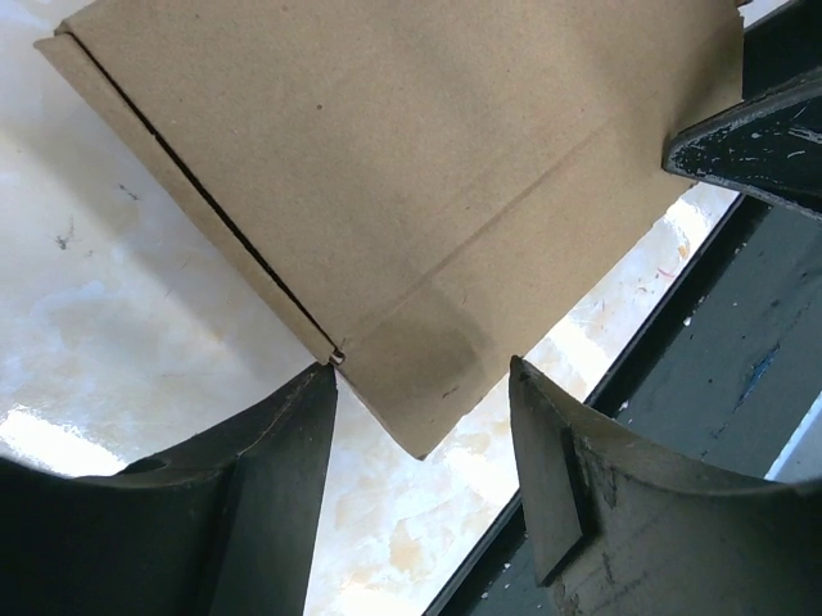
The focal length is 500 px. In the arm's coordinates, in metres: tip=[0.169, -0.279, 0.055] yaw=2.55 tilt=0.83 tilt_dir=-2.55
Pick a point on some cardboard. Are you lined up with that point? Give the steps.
Cardboard: at (420, 173)
Where the gripper would land if lowered straight down: (420, 373)
Gap right in the picture ≈ -0.005 m
Gap up in the picture ≈ 0.056 m
Picture right, in the arm's axes = (cos(yaw), sin(yaw)) = (cos(2.55), sin(2.55)) = (-0.830, 0.558)
Picture up, in the arm's axes = (-sin(yaw), cos(yaw)) = (-0.558, -0.830)
Move = gap right × picture right + gap up × picture up = -0.005 × (-0.830, 0.558) + 0.056 × (-0.558, -0.830) = (-0.027, -0.049) m
New position = tip + move = (0.169, -0.279) + (-0.027, -0.049) = (0.142, -0.328) m
Length of the move = √((-0.027)² + (-0.049)²) = 0.056 m
Lined up (within 0.02 m)? 0.056 ≥ 0.02, so no
